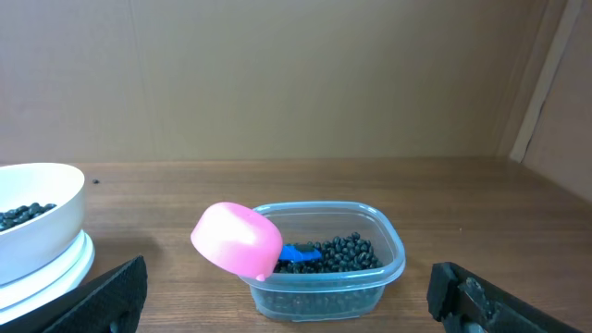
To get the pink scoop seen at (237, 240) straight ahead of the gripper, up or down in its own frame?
Down
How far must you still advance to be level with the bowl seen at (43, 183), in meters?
Approximately 0.252 meters
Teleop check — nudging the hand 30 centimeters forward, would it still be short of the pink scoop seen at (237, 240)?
No
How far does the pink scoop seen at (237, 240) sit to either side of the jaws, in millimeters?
41 millimeters left
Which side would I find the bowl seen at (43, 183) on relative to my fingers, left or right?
Left
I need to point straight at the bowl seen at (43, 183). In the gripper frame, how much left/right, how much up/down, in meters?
0.311 meters left, then 0.102 meters down
